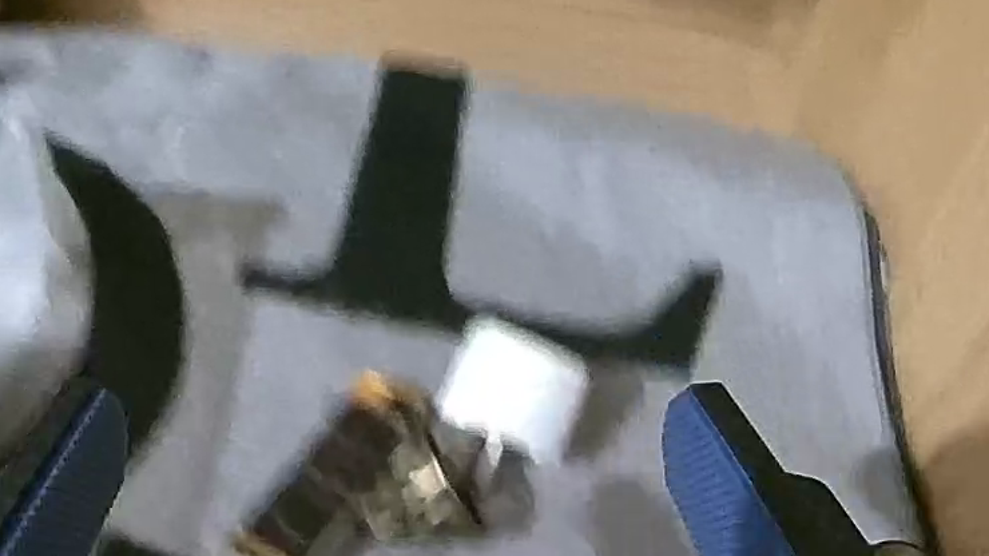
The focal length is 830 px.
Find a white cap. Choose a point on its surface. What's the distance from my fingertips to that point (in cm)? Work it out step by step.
Where the fingertips would meet: pixel (396, 415), depth: about 12.9 cm
White cap: pixel (519, 388), depth: about 22.6 cm
Ahead = object depth - fingertip depth = 22.6 - 12.9 = 9.7 cm
Right of the fingertips: about 3.5 cm
Down from the fingertips: about 2.0 cm
Total distance = sqrt(ahead^2 + right^2 + down^2) = sqrt(9.7^2 + 3.5^2 + 2.0^2) = 10.5 cm
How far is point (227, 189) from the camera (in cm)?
32.4
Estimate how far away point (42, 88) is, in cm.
36.1
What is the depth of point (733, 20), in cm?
40.5
